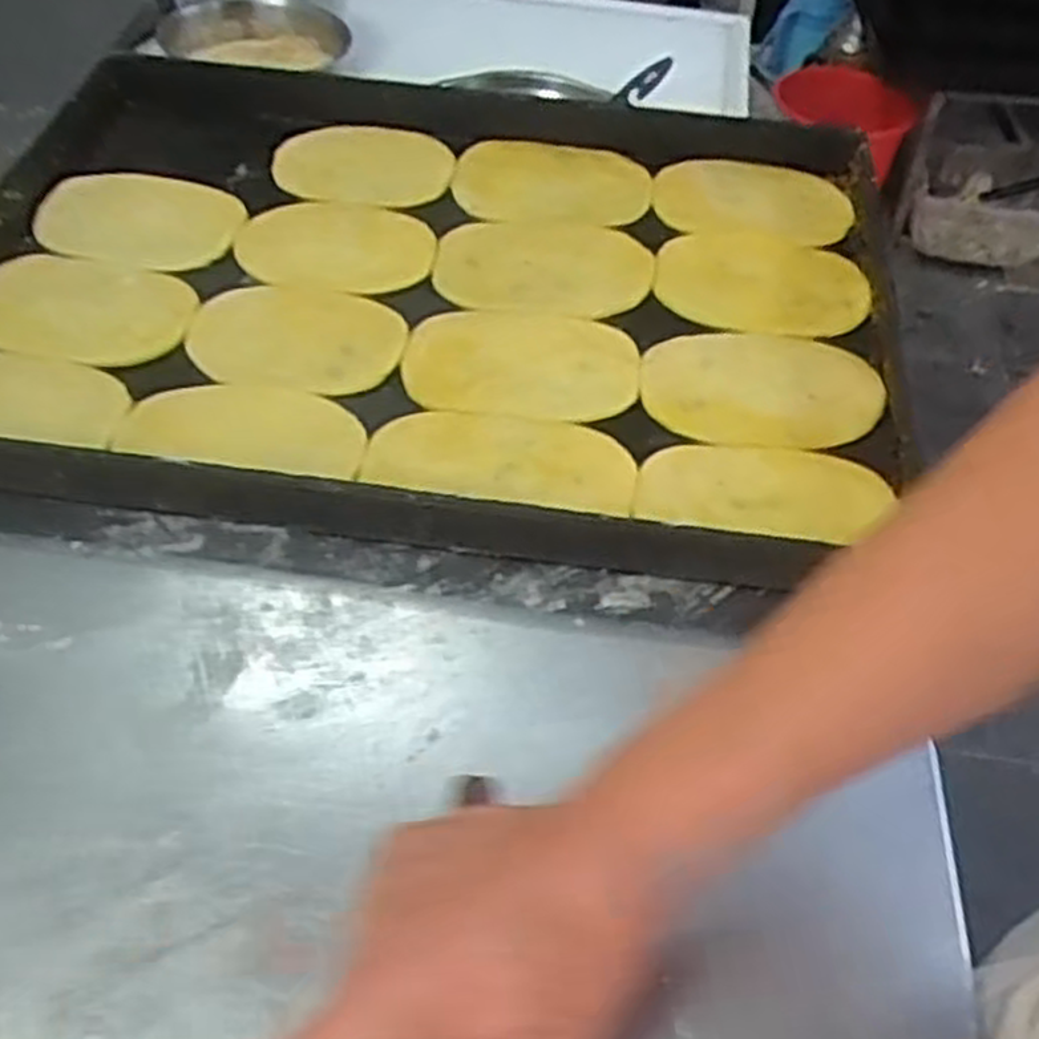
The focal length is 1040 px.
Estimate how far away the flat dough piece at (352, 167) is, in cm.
75.4
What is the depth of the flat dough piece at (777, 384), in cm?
62.9
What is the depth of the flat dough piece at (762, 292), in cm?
69.4
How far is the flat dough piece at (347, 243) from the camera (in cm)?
70.1
